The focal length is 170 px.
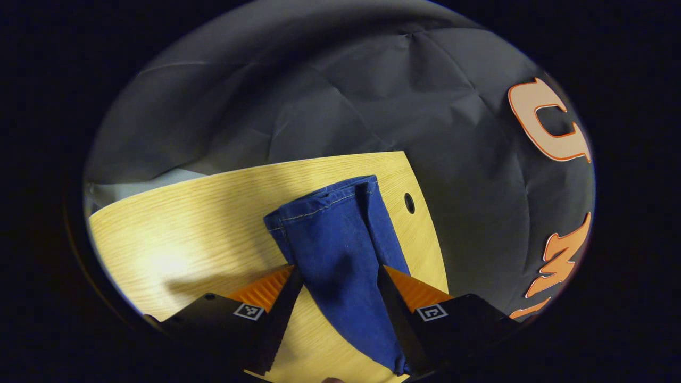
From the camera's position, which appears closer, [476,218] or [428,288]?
[428,288]

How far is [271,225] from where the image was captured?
13.2cm

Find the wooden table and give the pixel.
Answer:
[185, 229]

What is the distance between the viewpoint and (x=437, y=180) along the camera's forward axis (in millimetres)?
460

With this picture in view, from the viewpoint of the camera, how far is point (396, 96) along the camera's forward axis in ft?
1.30

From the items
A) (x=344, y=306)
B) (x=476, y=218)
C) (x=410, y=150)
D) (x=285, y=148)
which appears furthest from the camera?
(x=285, y=148)

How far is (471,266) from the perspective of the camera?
1.326 feet

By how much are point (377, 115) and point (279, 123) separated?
1.062ft

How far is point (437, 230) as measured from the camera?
0.50 metres

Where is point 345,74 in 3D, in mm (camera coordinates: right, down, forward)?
(16, -391, 368)

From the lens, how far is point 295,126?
0.53m

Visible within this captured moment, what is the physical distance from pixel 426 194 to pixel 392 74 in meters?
0.43

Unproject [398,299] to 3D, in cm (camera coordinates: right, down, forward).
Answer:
(3.3, 6.6, 7.4)

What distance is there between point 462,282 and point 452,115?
2.128ft

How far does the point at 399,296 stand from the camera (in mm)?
76

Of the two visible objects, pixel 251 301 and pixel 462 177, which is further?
pixel 462 177

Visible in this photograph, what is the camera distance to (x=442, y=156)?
423 mm

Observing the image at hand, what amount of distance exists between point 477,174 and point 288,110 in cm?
60.8
